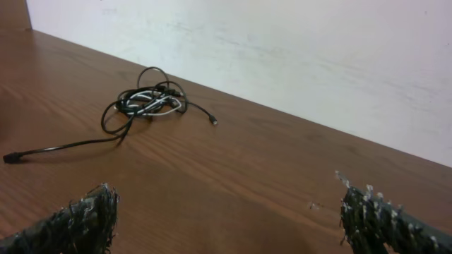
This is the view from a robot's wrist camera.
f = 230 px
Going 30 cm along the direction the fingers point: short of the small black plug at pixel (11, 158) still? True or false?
False.
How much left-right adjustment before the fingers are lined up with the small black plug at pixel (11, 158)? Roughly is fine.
About 29 cm to the left.
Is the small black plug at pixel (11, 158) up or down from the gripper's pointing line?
Move the gripper down.
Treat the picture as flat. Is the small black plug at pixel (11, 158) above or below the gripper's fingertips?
The small black plug at pixel (11, 158) appears above the gripper's fingertips in the picture.
